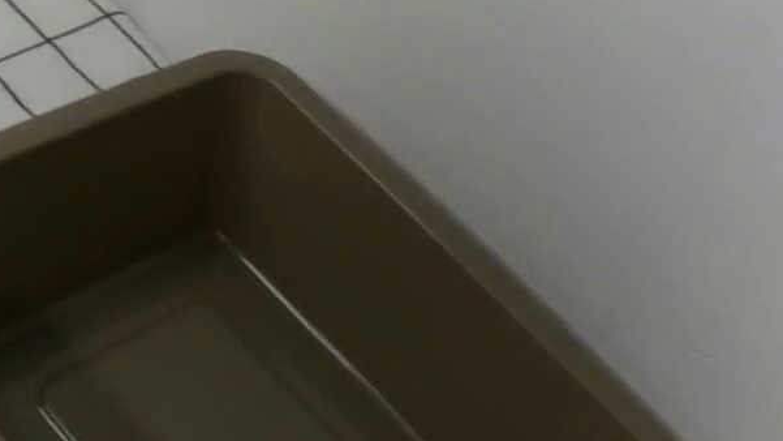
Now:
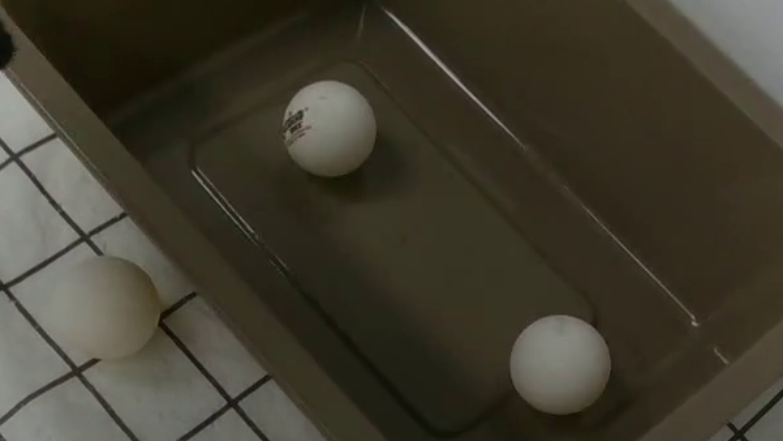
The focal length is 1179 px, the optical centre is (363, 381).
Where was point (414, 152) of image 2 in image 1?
[260, 391]
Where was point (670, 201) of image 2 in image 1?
out of view
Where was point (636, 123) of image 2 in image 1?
[465, 371]
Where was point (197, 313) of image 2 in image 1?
out of view
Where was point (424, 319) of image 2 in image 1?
out of view
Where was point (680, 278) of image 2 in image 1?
out of view
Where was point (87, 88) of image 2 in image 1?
out of view
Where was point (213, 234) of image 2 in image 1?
out of view
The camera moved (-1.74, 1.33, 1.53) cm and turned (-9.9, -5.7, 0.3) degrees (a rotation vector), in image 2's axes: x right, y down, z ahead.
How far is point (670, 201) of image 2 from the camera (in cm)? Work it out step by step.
In image 1: out of view, so can't triangulate
Estimated depth ≈ 50.2 cm
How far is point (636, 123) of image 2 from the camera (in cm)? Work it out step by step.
In image 1: (465, 371)
Lens distortion: small
With the camera's turn undone = (465, 371) rotated by (9.9, 5.7, -0.3) degrees = (587, 162)
Parallax in x = 587 − 636 = -49 px
Pixels from centre = 587 − 363 = 224 px
Depth = (focal length × move right − pixels from centre × move ahead) ÷ parallax = (1179 × (-1.74) − 224 × 1.53) ÷ (-49) = (-2051.46 − 342.72) ÷ (-49) = -2394.18 ÷ (-49) = 48.9 cm
